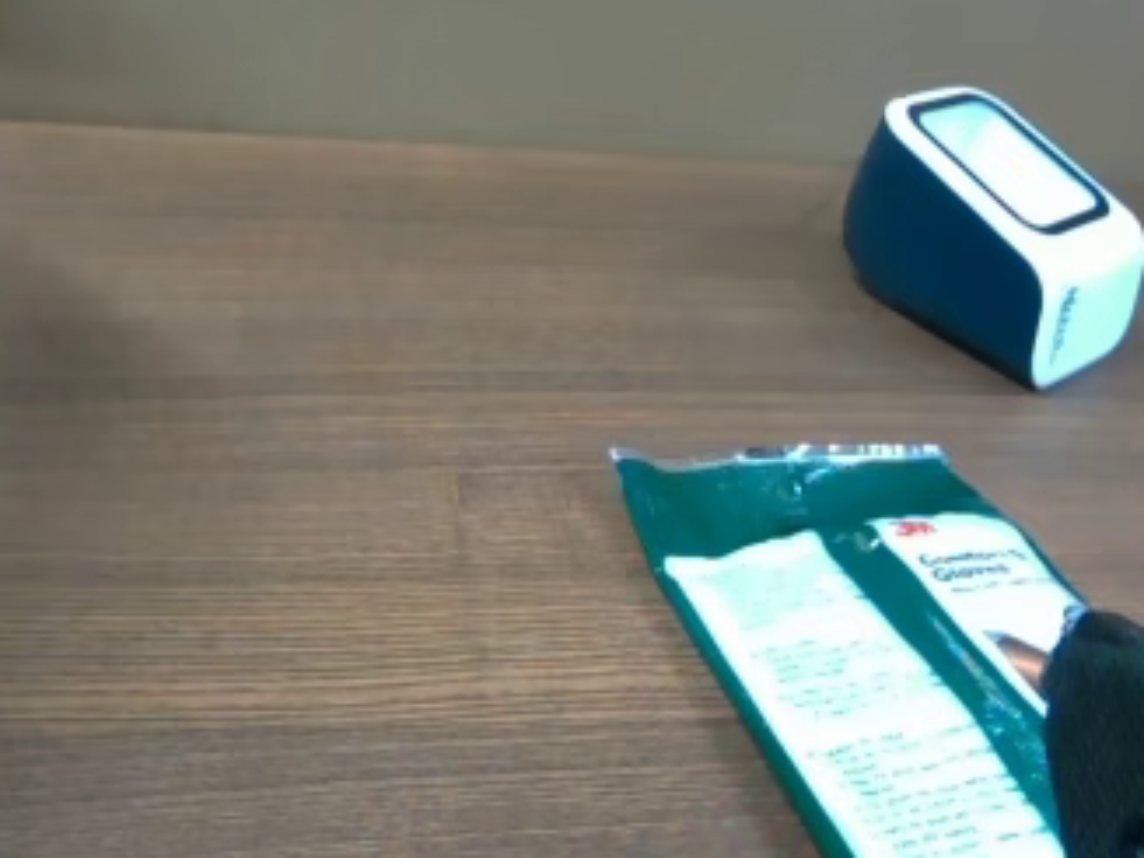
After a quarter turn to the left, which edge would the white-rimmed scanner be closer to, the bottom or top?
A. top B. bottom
A. top
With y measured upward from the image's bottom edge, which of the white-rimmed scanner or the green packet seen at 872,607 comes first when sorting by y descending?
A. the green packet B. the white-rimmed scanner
B. the white-rimmed scanner
